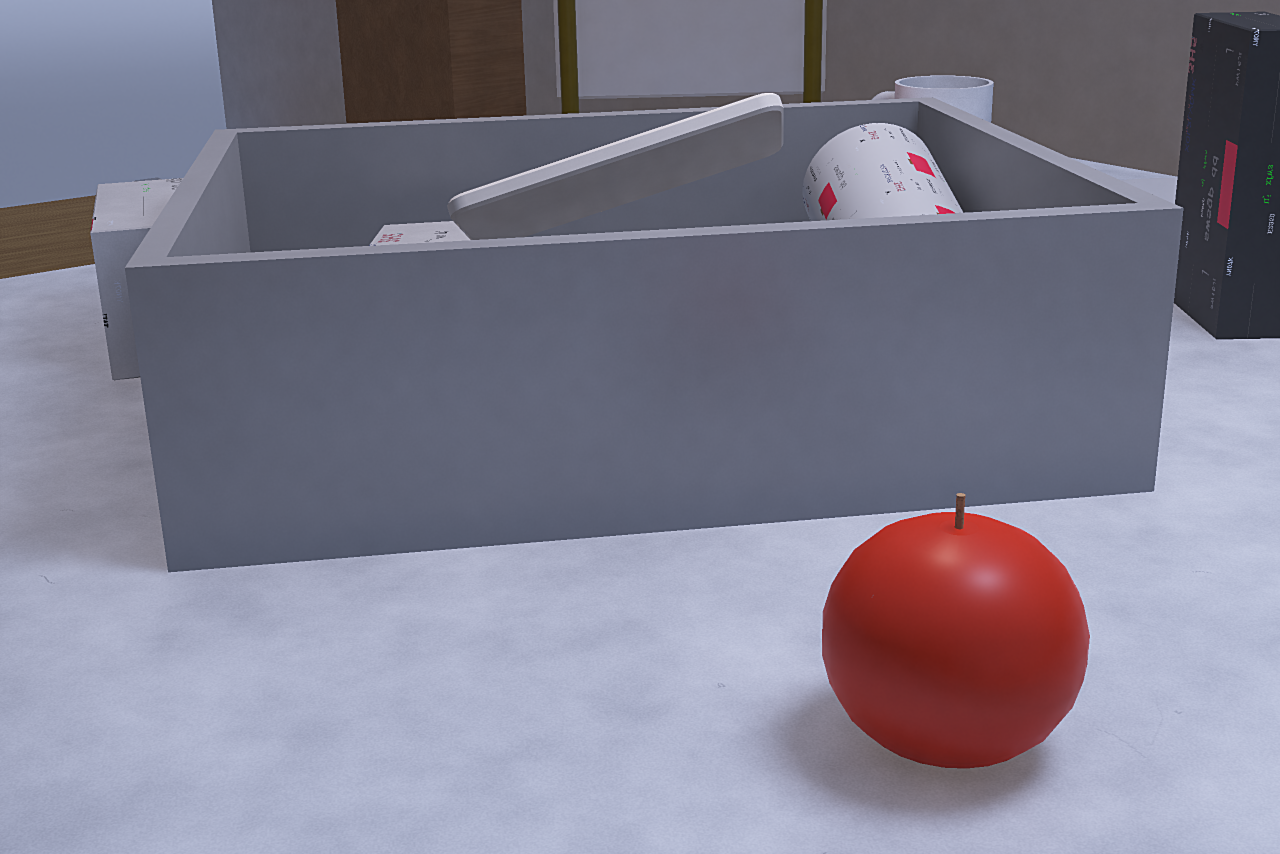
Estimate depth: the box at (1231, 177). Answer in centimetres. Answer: about 80.7 centimeters
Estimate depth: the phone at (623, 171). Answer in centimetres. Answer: about 66.2 centimeters
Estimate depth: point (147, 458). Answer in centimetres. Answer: about 70.2 centimeters
